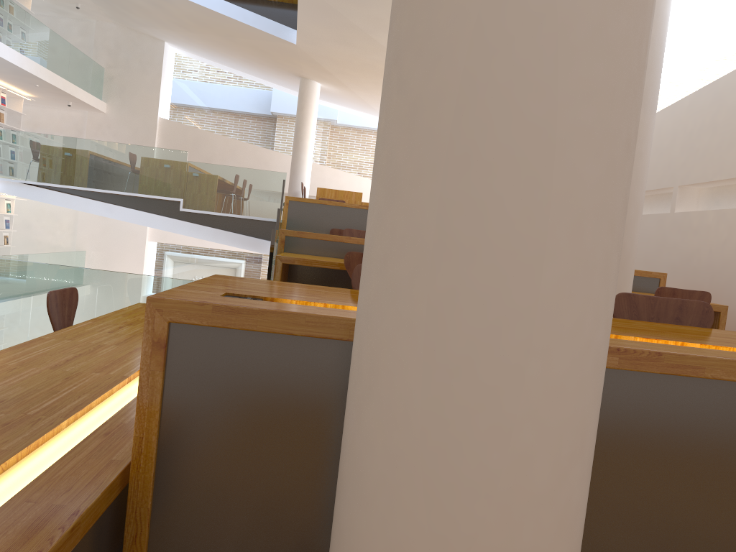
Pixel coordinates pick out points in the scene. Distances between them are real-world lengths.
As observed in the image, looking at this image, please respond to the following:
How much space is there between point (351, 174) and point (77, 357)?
42.0 feet

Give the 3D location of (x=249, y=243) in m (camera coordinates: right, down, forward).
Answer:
(-1.93, -0.53, 10.39)

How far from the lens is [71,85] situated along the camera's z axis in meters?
12.4

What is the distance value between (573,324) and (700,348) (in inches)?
30.5

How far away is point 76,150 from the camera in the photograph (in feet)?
33.2

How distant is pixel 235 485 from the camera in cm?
136

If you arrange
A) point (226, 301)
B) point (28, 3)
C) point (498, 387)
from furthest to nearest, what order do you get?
point (28, 3) → point (226, 301) → point (498, 387)

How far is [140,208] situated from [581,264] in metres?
10.5

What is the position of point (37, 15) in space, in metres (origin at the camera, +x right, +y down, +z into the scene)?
(-7.37, -5.82, 14.23)

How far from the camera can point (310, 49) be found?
33.9 feet

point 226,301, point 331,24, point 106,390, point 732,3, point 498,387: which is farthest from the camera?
point 331,24

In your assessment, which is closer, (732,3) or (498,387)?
(498,387)

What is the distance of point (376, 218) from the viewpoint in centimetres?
102

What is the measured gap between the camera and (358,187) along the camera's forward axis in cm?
1485

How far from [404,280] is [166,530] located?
2.71 feet

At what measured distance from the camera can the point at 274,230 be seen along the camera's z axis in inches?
156

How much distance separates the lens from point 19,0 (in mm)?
12929

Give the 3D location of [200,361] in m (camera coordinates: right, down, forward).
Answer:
(-0.35, 0.18, 1.34)

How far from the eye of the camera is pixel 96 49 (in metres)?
14.2

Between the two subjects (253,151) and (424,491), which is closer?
(424,491)

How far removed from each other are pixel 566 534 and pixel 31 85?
44.1ft

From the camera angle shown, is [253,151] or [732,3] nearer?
[732,3]

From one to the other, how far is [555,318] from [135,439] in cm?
91
